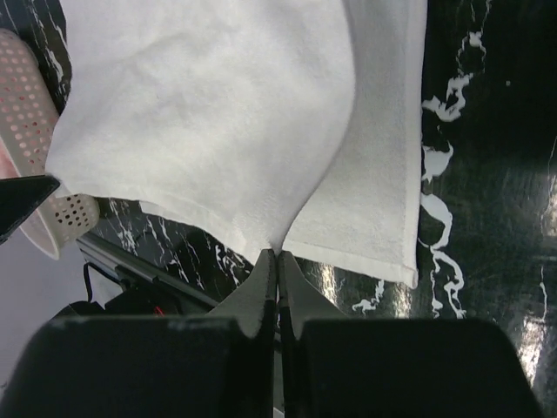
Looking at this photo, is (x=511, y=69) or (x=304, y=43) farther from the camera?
(x=304, y=43)

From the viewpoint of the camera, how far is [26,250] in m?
0.702

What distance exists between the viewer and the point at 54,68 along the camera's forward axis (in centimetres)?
44.2

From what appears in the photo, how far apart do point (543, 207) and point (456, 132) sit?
5.3 cm

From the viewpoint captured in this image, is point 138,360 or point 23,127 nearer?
point 138,360

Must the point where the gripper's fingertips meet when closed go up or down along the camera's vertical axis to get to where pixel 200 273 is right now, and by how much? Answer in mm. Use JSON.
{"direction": "down", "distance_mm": 58}

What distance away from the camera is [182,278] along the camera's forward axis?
18.67 inches

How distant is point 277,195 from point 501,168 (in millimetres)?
143

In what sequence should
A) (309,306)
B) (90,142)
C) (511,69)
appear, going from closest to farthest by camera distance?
(309,306) → (511,69) → (90,142)

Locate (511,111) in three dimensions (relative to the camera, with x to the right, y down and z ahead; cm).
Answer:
(10.3, -4.5, 15.2)

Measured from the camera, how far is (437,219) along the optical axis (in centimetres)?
19.7

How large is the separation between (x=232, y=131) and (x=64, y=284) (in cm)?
72.6

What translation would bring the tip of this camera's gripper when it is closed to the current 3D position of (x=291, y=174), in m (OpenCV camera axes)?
(0.009, -0.046, 0.092)

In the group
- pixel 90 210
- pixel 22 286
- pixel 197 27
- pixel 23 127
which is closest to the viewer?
pixel 197 27

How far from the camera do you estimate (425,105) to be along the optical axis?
17.4 cm

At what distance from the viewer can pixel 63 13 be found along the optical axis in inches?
14.42

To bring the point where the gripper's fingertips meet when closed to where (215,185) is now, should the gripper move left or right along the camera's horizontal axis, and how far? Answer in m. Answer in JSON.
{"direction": "left", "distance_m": 0.055}

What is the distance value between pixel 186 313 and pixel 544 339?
1.473 ft

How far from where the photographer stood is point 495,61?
0.147 metres

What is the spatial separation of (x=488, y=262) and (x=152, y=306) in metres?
0.506

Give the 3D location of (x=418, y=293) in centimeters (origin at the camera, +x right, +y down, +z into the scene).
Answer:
(9.2, 5.5, 22.9)

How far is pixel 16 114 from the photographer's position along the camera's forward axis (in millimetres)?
441

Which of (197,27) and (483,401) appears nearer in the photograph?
(483,401)

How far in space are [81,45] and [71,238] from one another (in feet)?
1.011

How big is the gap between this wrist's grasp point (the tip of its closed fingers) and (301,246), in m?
0.133

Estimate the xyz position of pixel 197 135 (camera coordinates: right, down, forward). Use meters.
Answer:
(-0.069, -0.064, 0.280)

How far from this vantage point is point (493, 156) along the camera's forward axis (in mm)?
164
